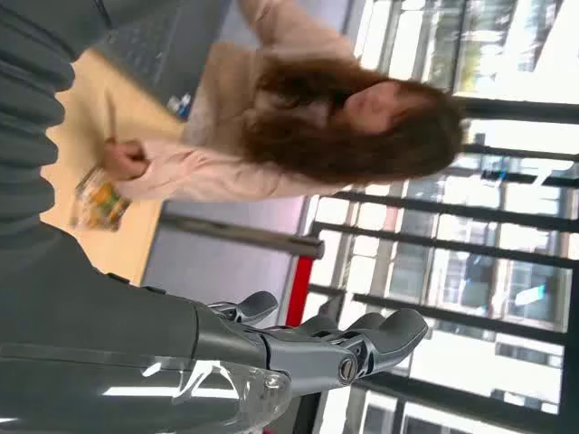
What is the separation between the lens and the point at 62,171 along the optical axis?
528mm

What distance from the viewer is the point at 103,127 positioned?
57.7 centimetres

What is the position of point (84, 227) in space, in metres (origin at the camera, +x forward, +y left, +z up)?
(0.572, 0.291, -0.015)

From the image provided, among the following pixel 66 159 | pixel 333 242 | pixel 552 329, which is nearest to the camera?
pixel 66 159

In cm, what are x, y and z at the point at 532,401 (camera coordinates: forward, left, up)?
(253.6, -166.9, -127.2)

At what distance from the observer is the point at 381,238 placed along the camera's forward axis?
10.743ft

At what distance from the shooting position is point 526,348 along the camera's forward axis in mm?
2618

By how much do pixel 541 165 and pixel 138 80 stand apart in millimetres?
2974

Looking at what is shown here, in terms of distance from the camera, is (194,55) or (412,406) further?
(412,406)

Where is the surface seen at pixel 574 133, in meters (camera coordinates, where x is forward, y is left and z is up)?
(2.639, -2.035, 0.598)

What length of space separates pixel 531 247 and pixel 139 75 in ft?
9.58

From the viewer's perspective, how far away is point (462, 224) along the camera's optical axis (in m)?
2.99

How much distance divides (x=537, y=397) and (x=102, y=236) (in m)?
3.01

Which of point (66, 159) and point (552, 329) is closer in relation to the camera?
point (66, 159)

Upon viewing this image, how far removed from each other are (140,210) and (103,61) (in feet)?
0.76

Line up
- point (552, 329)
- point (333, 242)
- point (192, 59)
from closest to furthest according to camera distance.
point (192, 59), point (552, 329), point (333, 242)

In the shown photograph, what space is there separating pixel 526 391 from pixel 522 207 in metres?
1.30

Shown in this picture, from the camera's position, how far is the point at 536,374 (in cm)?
255.9

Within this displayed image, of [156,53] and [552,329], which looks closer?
[156,53]

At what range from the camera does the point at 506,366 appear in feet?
8.74

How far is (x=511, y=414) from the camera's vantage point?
2.56 metres

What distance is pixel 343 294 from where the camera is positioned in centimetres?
333.3
